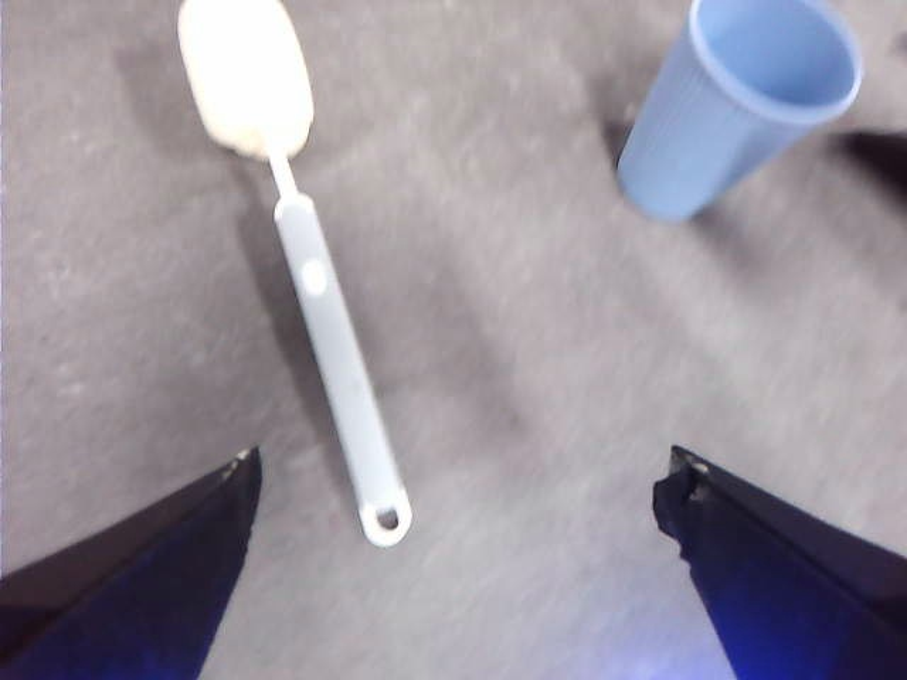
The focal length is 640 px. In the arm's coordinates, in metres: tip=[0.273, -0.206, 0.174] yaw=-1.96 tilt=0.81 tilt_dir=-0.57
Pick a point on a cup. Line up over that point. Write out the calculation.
Cup: pixel (757, 71)
Where the gripper would land: (394, 559)
Error right in the picture ≈ 0.169 m
Error up in the picture ≈ 0.235 m
Picture right, in the arm's axes = (cos(yaw), sin(yaw)) = (cos(-1.96), sin(-1.96)) = (-0.379, -0.925)
Picture up, in the arm's axes = (-sin(yaw), cos(yaw)) = (0.925, -0.379)
Move = error right × picture right + error up × picture up = 0.169 × (-0.379, -0.925) + 0.235 × (0.925, -0.379) = (0.153, -0.245) m
New position = tip + move = (0.273, -0.206) + (0.153, -0.245) = (0.426, -0.451) m
Length of the move = √(0.153² + (-0.245)²) = 0.289 m
Lined up to begin with (within 0.02 m)? 0.289 ≥ 0.02, so no
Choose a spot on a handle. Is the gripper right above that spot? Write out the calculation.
Handle: pixel (303, 262)
Where the gripper would land: (394, 559)
Error right in the picture ≈ -0.051 m
Error up in the picture ≈ 0.128 m
Picture right, in the arm's axes = (cos(yaw), sin(yaw)) = (cos(-1.96), sin(-1.96)) = (-0.379, -0.925)
Picture up, in the arm's axes = (-sin(yaw), cos(yaw)) = (0.925, -0.379)
Move = error right × picture right + error up × picture up = -0.051 × (-0.379, -0.925) + 0.128 × (0.925, -0.379) = (0.138, -0.001) m
New position = tip + move = (0.273, -0.206) + (0.138, -0.001) = (0.411, -0.207) m
Length of the move = √(0.138² + (-0.001)²) = 0.138 m
Lined up (within 0.02 m)? 0.138 ≥ 0.02, so no
